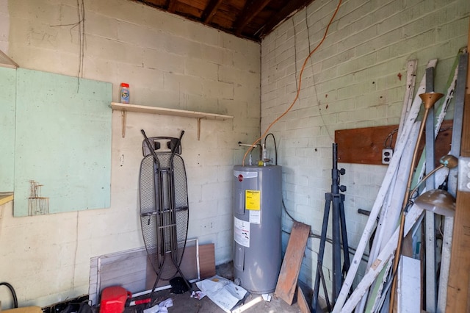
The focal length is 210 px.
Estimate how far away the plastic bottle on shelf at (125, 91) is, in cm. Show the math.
Endpoints: (124, 82), (124, 103)
True size ≈ 18.9 cm
Size in the image = 103 - 82 = 21 px
Distance = focal length * true size / size in the image = 210 * 18.9 / 21 = 189.0 cm
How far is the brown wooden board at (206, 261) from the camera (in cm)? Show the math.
Endpoints: (206, 243), (208, 277)
True size ≈ 37.2 cm
Size in the image = sqrt((208 - 206)^2 + (277 - 243)^2) = 34 px
Distance = focal length * true size / size in the image = 210 * 37.2 / 34 = 229.8 cm
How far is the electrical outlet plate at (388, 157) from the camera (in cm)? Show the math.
Endpoints: (387, 148), (387, 164)
True size ≈ 11.4 cm
Size in the image = 164 - 148 = 16 px
Distance = focal length * true size / size in the image = 210 * 11.4 / 16 = 149.6 cm
